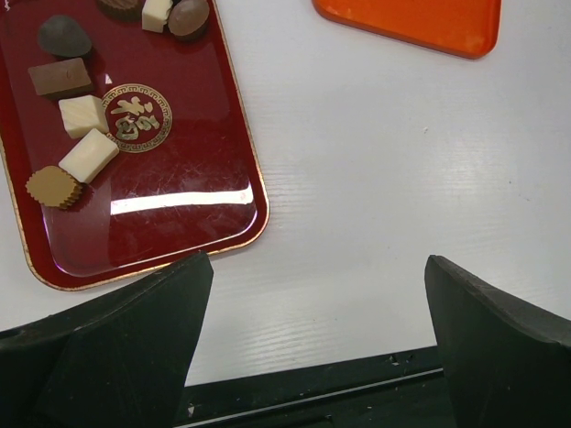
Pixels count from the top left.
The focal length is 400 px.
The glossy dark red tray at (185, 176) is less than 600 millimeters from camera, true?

yep

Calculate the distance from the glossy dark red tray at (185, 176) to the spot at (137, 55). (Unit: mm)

103 millimeters

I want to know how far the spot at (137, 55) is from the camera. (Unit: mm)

329 millimeters

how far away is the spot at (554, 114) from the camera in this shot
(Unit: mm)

376 millimeters

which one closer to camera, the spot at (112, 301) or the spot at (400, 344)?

the spot at (112, 301)

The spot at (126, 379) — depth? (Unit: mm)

93 millimeters

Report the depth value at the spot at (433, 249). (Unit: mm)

344 millimeters

